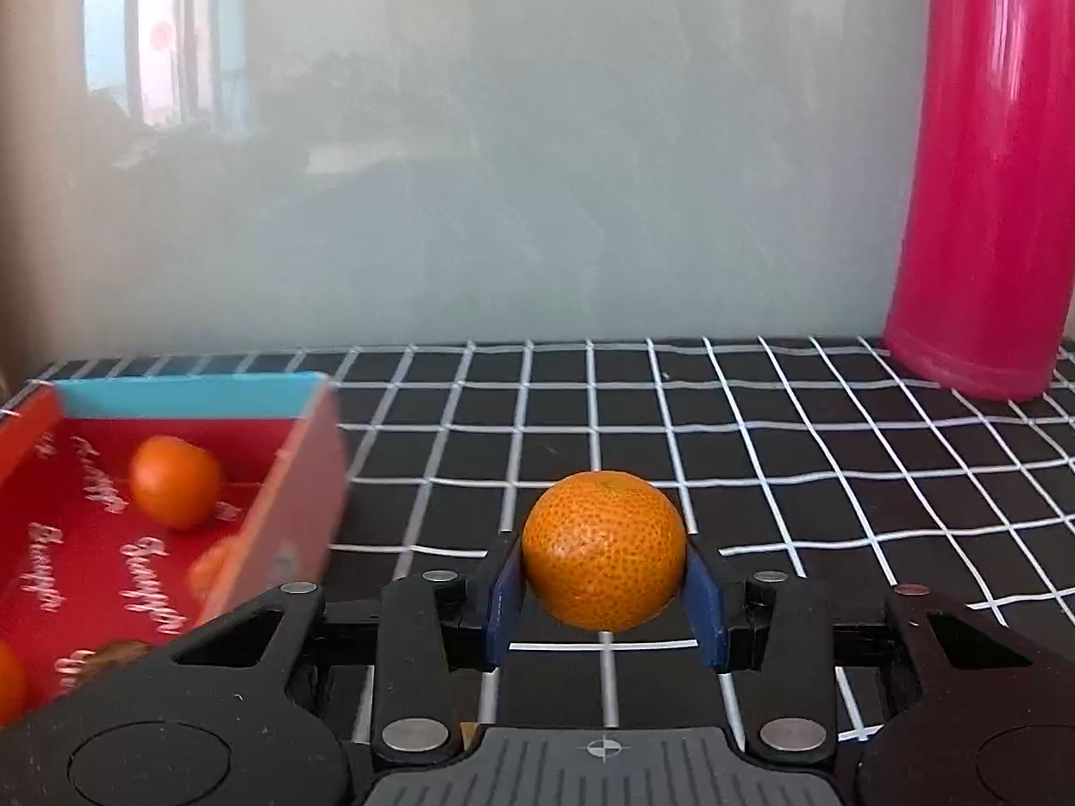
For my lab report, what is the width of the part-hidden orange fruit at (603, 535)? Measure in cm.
3.4 cm
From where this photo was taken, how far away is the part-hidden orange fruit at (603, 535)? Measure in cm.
12.4 cm
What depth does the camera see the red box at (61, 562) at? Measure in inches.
8.3 in
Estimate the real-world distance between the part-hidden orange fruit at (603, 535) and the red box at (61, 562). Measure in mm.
269 mm
